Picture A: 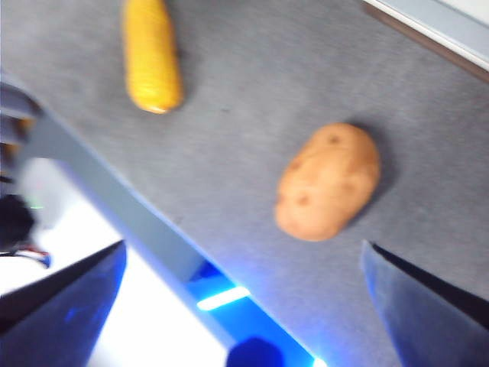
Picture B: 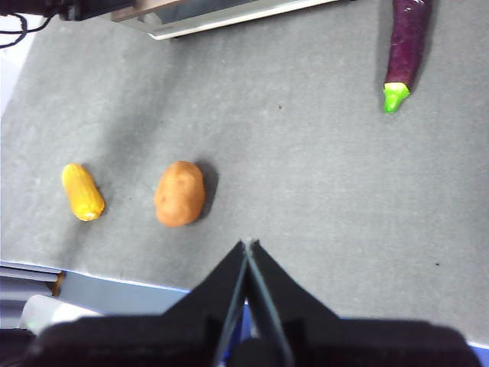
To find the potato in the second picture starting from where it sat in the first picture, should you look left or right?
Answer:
left
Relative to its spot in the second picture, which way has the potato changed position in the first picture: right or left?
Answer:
right
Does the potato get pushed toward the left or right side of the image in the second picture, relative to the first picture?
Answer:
left
